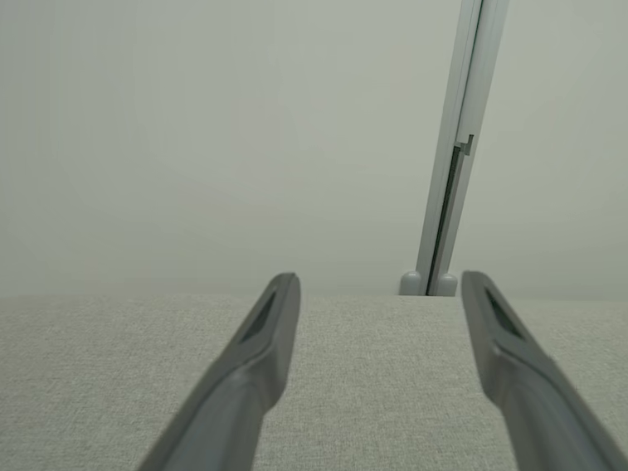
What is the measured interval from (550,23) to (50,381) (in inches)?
29.51

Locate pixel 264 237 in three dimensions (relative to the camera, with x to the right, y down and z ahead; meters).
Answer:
(-0.081, 0.005, 0.719)

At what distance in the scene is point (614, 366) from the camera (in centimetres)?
30.8

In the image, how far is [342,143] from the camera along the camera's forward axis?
0.66m

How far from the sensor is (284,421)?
255 millimetres

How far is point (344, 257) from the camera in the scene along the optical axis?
2.411 ft

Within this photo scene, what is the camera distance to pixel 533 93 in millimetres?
624

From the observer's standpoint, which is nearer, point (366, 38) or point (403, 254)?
point (366, 38)

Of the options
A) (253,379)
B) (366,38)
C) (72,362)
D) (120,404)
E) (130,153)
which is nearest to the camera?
(253,379)

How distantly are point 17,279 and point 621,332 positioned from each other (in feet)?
2.92

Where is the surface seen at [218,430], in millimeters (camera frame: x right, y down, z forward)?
(-15, 32, 69)

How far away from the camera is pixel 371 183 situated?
2.244 ft

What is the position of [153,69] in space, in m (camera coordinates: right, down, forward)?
(-0.220, -0.232, 0.624)

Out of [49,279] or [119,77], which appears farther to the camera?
[49,279]

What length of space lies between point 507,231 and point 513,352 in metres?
0.72

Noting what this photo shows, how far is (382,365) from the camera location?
0.31 m

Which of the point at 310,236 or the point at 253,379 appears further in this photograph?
the point at 310,236

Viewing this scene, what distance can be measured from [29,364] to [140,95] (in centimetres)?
43.5

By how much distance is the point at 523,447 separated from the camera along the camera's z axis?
0.06 metres

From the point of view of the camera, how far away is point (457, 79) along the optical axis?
622 millimetres

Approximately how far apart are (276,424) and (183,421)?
0.20m

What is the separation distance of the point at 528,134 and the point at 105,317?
0.65 metres

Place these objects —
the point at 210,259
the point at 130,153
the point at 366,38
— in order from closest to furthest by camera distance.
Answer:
the point at 366,38 → the point at 130,153 → the point at 210,259
